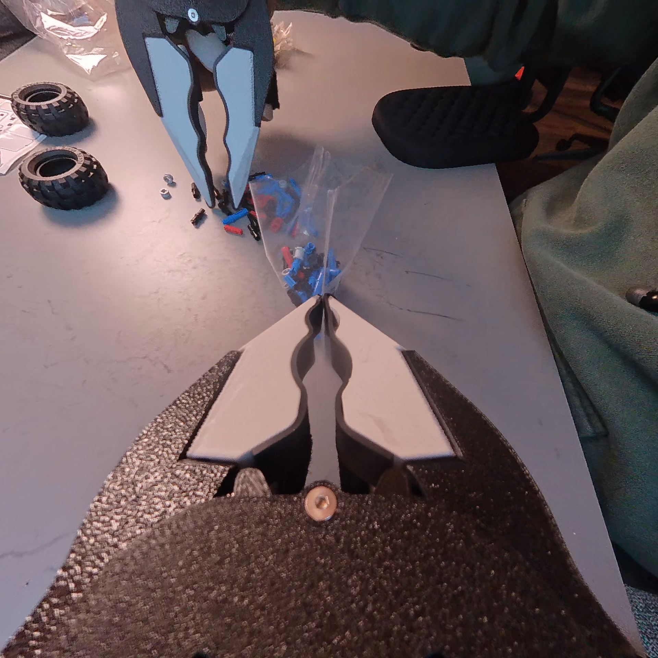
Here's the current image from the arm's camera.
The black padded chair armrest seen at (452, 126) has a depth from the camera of 12in.
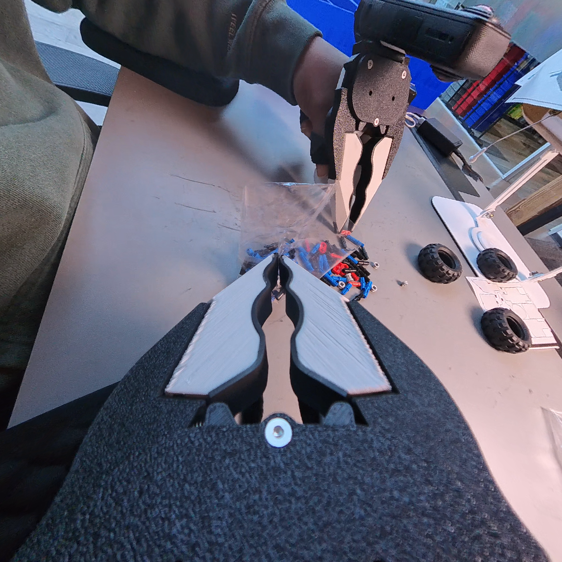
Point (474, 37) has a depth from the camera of 5in.
